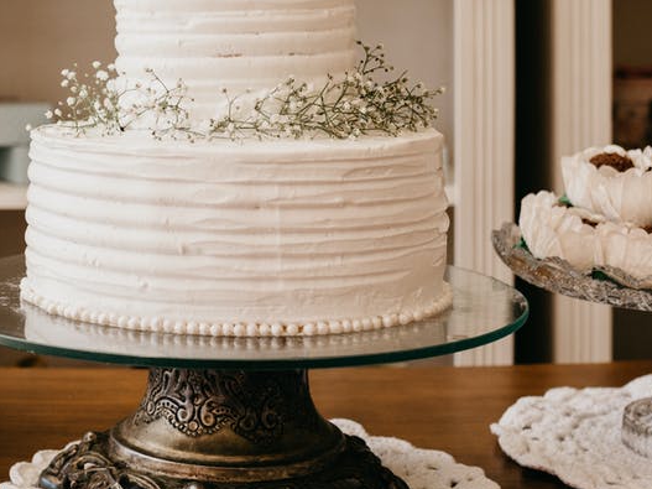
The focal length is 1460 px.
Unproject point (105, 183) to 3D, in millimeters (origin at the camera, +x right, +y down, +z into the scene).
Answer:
(-158, -43, 1039)

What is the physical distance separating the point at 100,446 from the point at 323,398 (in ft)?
0.99

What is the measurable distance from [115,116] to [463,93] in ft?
3.67

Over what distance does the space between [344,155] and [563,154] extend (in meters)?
1.18

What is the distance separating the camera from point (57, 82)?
99.4 inches

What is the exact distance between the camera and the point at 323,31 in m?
1.10

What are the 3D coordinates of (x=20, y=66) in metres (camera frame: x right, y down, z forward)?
(-0.53, -0.31, 2.51)

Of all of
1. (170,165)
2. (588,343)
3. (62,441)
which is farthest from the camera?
(588,343)

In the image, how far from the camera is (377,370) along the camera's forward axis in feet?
4.78

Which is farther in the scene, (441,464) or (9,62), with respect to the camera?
(9,62)

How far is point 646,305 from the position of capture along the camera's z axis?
43.2 inches

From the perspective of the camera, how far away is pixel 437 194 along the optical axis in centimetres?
111

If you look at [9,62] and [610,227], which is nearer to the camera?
[610,227]

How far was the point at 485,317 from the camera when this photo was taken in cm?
108

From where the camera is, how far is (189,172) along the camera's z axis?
1012 millimetres

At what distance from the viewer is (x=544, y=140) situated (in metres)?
2.26

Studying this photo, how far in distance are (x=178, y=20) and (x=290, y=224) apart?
18 centimetres

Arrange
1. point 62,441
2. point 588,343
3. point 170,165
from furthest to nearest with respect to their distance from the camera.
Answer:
1. point 588,343
2. point 62,441
3. point 170,165

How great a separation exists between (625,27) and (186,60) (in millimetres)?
1628

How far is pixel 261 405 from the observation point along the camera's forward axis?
1.06m

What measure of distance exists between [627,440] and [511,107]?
1.03m

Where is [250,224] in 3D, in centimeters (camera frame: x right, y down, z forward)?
(-5, -1, 102)
